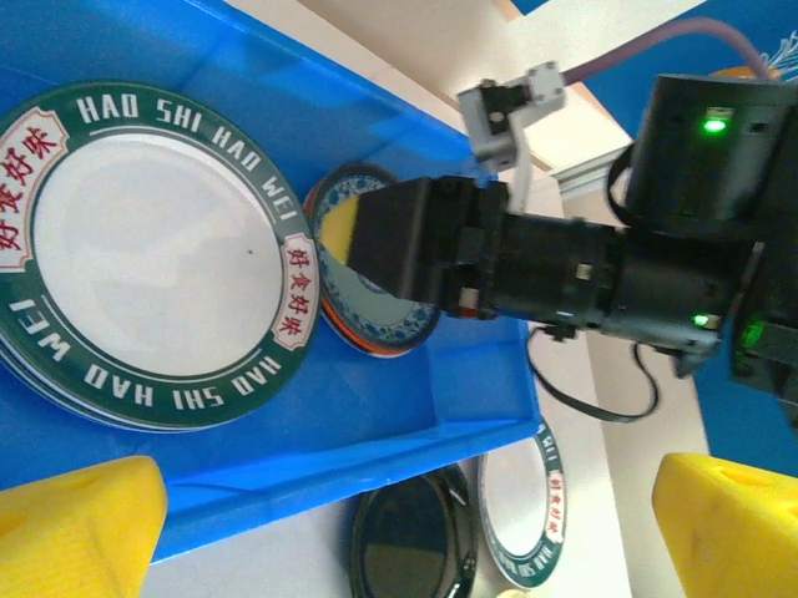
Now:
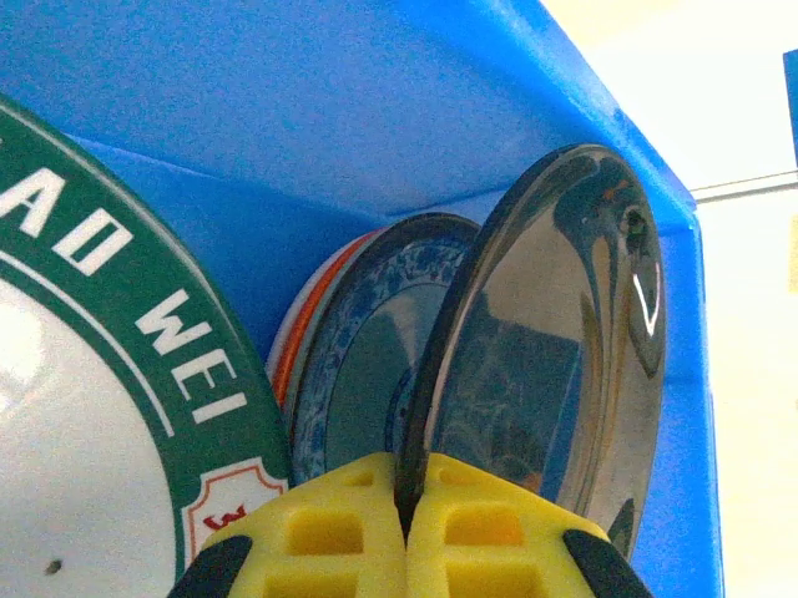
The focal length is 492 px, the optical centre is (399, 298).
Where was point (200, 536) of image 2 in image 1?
[287, 255]
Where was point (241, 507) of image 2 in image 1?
[299, 249]
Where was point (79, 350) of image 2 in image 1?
[249, 192]
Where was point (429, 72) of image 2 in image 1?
[339, 102]
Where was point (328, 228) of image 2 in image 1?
[316, 174]
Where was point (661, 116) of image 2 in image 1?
hidden
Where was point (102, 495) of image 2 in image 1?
[259, 235]
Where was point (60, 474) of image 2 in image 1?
[249, 225]
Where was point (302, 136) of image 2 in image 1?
[303, 129]
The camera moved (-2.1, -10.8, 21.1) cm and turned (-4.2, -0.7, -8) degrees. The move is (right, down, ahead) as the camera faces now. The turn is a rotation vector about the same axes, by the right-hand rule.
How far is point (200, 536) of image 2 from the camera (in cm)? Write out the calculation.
In image 1: (287, 255)
Lens distortion: small
Without the rotation = (287, 255) rotated by (4.2, 0.7, 8) degrees = (302, 204)
Shift in y = 204 − 536 = -332 px
Pixels from centre = 204 − 298 = -94 px
Depth = (focal length × move down − pixels from centre × move ahead) ÷ shift = (492 × (-10.8) − (-94) × 21.1) ÷ (-332) = (-5313.6 − (-1983.4)) ÷ (-332) = -3330.2 ÷ (-332) = 10.0 cm
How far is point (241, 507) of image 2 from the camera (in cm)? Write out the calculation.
In image 1: (299, 249)
Lens distortion: small
Without the rotation = (299, 249) rotated by (4.2, 0.7, 8) degrees = (315, 199)
Shift in y = 199 − 507 = -308 px
Pixels from centre = 199 − 298 = -99 px
Depth = (focal length × move down − pixels from centre × move ahead) ÷ shift = (492 × (-10.8) − (-99) × 21.1) ÷ (-308) = (-5313.6 − (-2088.9)) ÷ (-308) = -3224.7 ÷ (-308) = 10.5 cm
